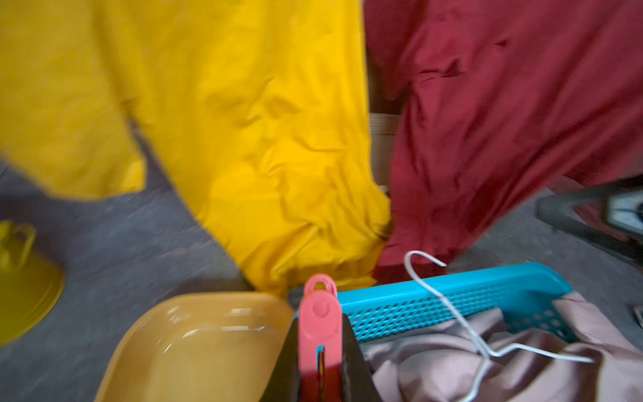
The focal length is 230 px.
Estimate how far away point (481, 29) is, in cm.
34.7
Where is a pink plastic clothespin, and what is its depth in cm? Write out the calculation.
Pixel: (318, 334)
Edges: (298, 338), (342, 338)
Span in the image = 342 − 298 = 44 px
Physical span ≈ 1.3 cm
Depth = focal length × physical span ÷ span in the image = 230 × 1.3 ÷ 44 = 6.8 cm
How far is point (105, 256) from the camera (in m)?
0.294
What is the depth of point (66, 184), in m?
0.145
